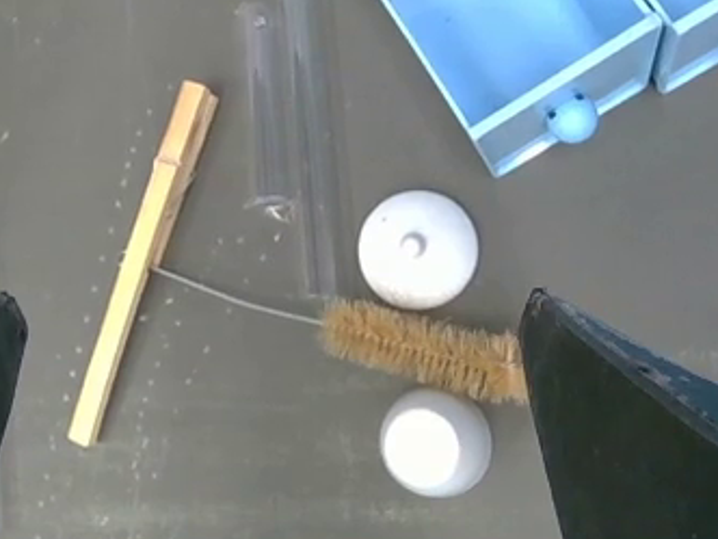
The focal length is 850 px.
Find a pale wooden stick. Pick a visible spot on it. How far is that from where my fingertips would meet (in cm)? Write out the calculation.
Where the fingertips would meet: pixel (270, 313), depth ≈ 14.9 cm
Pale wooden stick: pixel (174, 167), depth ≈ 39.5 cm
Forward = object depth − fingertip depth = 39.5 − 14.9 = 24.6 cm
Right of the fingertips ≈ -5.1 cm
Down from the fingertips ≈ -3.4 cm
Straight-line distance = √(forward² + right² + down²) = √(24.6² + (-5.1)² + (-3.4)²) = 25.4 cm
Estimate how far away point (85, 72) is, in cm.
44.1
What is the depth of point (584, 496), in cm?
11.8
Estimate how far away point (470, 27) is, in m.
0.38
